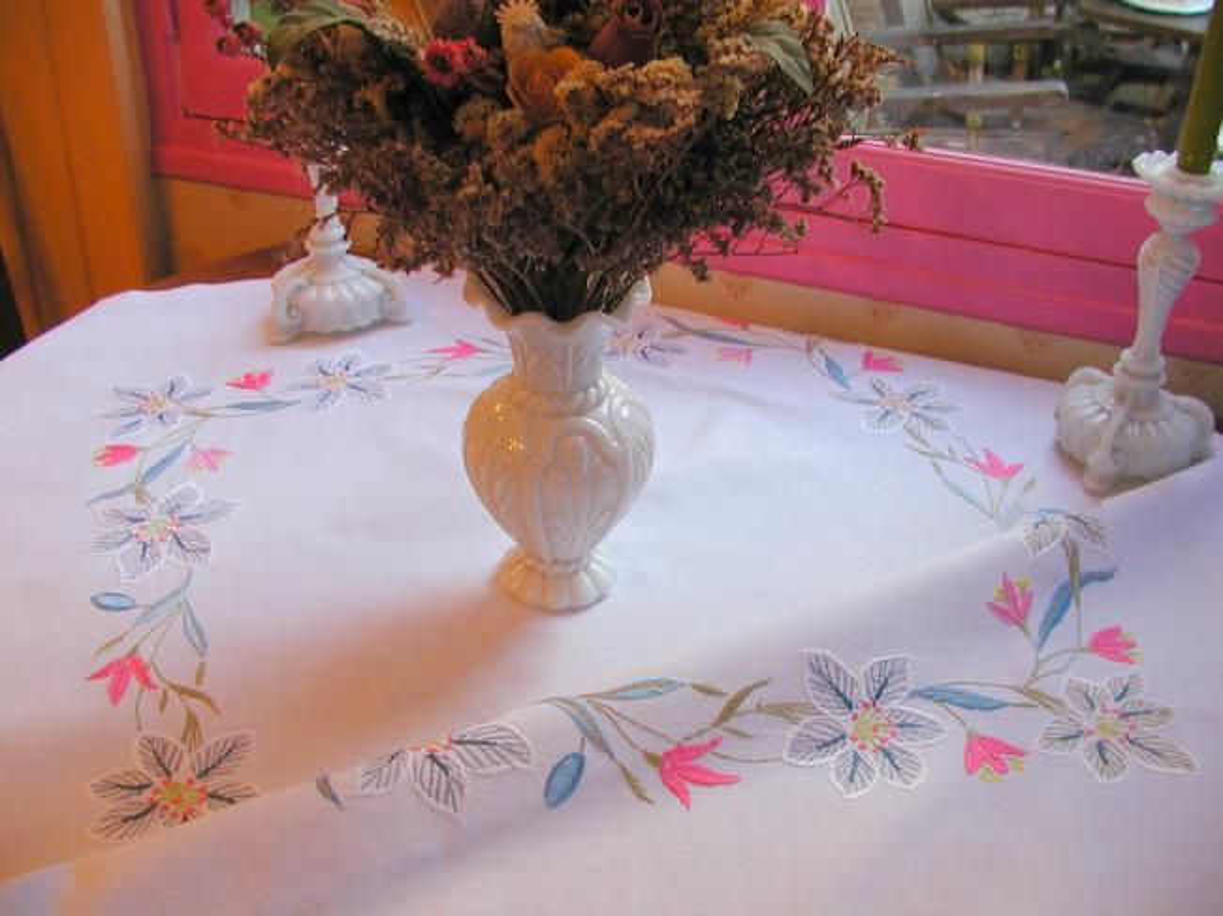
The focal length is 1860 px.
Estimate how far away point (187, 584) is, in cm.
131.5
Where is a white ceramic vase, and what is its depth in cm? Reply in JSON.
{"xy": [557, 450], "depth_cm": 122.1}
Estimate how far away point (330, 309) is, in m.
1.66
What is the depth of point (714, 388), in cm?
158.5
